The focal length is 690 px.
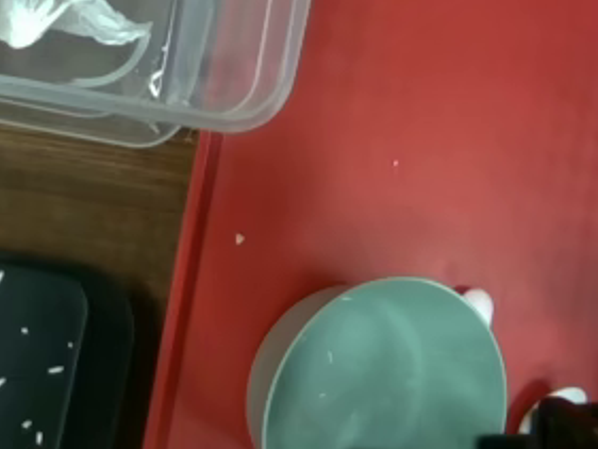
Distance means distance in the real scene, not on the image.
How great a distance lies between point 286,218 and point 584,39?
204 millimetres

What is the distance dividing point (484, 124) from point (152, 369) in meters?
0.21

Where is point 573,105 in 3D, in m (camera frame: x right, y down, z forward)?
(0.148, -0.066, 0.393)

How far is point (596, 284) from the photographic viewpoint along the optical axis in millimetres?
411

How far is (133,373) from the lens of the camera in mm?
291

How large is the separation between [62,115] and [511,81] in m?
0.23

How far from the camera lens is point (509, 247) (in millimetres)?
380

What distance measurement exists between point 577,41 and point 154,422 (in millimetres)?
298

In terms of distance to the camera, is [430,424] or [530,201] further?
[530,201]

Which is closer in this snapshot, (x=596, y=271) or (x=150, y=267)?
(x=150, y=267)

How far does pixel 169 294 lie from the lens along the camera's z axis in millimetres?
297

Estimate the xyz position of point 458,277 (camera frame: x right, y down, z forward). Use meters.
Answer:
(0.080, 0.027, 0.365)

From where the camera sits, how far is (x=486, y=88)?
0.36 meters

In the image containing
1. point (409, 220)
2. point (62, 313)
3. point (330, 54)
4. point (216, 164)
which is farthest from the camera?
point (409, 220)

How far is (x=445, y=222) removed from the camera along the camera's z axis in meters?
0.36

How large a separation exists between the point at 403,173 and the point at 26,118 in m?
0.18

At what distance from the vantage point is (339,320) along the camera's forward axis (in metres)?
0.33

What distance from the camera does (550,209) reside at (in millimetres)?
390

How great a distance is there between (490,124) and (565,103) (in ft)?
0.17

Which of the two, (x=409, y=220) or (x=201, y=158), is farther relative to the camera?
(x=409, y=220)

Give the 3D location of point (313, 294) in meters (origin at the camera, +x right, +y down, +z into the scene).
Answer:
(0.006, 0.032, 0.324)

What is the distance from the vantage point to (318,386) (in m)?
0.33

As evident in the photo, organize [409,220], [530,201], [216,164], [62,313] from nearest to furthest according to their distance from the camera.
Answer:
[62,313] < [216,164] < [409,220] < [530,201]
